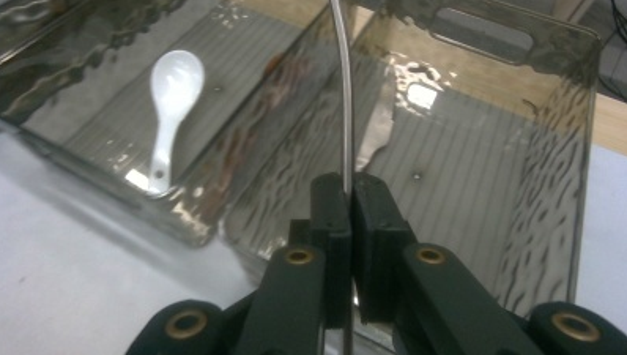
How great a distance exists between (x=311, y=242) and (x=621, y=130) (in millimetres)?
367

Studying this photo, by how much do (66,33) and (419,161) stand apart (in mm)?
305

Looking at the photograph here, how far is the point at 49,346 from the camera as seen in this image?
201mm

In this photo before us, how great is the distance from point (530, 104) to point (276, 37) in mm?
247

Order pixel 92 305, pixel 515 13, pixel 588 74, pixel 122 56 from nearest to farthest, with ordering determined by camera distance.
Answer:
pixel 92 305
pixel 588 74
pixel 515 13
pixel 122 56

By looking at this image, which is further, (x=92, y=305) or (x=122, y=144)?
(x=122, y=144)

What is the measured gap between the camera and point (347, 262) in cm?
7.8

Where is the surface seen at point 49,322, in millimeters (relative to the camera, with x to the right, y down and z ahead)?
(-160, 88, 207)

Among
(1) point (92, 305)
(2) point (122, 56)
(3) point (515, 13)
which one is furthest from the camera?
(2) point (122, 56)

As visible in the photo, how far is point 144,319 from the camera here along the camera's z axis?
0.209 m

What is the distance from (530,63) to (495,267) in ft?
0.587

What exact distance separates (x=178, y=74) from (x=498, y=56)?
275mm

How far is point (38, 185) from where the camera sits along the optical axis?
25.3 centimetres

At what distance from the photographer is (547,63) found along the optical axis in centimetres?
28.2

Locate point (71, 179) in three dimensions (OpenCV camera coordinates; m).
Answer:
(-0.181, 0.001, 0.256)

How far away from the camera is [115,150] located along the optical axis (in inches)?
10.59

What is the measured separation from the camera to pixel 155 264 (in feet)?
0.743

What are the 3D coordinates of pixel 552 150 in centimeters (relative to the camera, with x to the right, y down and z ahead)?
(16.4, -1.8, 23.3)

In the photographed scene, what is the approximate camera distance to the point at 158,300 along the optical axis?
0.706 ft

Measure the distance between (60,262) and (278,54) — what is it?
24.3 centimetres

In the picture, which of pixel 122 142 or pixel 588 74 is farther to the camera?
pixel 122 142

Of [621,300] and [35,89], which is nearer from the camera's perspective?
[621,300]

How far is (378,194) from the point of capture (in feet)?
0.294
